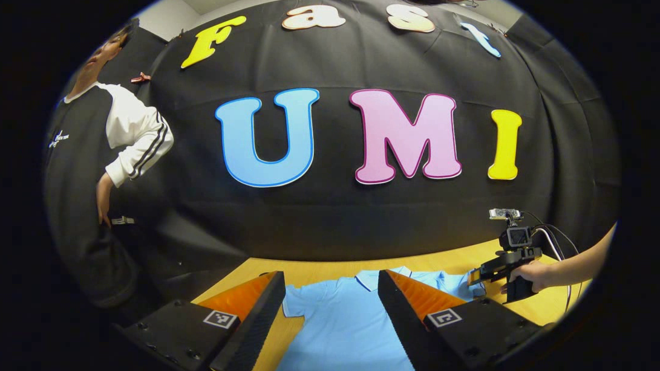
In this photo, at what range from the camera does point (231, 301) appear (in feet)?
0.276

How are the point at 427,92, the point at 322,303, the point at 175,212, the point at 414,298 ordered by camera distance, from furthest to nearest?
the point at 175,212 > the point at 427,92 > the point at 322,303 > the point at 414,298

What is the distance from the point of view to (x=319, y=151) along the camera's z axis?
0.536 metres

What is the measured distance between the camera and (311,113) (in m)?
0.513

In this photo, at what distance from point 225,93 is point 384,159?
0.545 meters

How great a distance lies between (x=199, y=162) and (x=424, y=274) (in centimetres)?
82.4

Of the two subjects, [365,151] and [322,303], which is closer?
[322,303]

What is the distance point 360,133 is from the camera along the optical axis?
523mm

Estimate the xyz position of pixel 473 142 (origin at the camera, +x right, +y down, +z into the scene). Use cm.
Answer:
(47.3, -16.2, 50.7)

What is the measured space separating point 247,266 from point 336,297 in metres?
0.369

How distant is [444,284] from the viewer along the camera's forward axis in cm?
40.6

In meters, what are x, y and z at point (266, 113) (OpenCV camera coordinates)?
(-0.185, -0.235, 0.513)

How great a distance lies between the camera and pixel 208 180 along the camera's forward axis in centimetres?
56.2

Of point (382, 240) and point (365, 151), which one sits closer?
point (365, 151)

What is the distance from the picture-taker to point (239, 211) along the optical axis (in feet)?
1.953

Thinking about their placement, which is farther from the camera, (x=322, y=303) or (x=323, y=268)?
(x=323, y=268)

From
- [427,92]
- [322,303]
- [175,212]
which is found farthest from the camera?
[175,212]

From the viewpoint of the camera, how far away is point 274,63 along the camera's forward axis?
47.7cm

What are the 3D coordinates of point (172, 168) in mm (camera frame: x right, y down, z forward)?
(-584, -70, 545)

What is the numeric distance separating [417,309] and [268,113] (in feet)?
1.904

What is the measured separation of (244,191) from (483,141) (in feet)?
2.690

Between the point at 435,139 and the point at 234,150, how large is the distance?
0.604 metres

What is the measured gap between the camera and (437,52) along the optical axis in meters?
0.446
